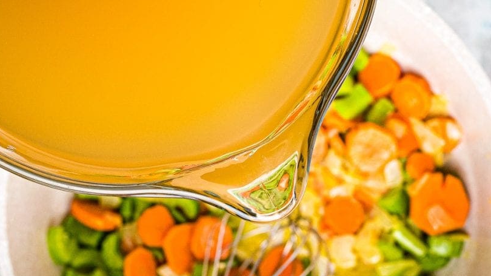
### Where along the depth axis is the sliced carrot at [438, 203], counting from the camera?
414 mm.

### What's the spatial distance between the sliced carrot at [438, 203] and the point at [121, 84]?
197 mm.

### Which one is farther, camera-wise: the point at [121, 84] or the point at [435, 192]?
The point at [435, 192].

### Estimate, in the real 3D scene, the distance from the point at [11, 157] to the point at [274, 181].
85 mm.

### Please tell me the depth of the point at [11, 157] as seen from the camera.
278 mm.

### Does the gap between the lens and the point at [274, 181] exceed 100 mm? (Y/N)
Y.

